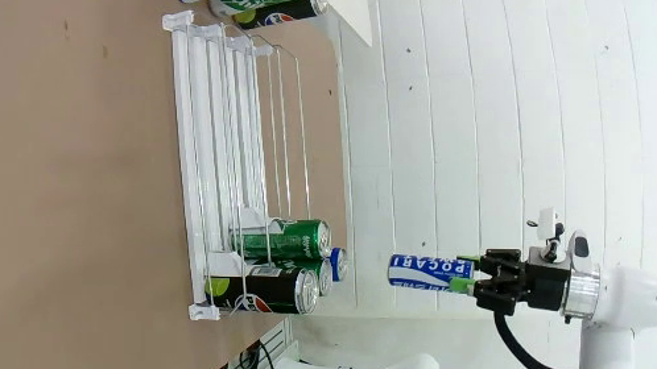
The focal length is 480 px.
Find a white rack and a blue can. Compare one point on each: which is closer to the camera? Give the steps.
White rack: at (215, 63), depth ≈ 62.0 cm
Blue can: at (420, 273), depth ≈ 71.2 cm
Compare the depths: 62.0 < 71.2
Answer: white rack
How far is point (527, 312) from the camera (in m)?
1.89
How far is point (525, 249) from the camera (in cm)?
186.7
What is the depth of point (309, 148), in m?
0.96
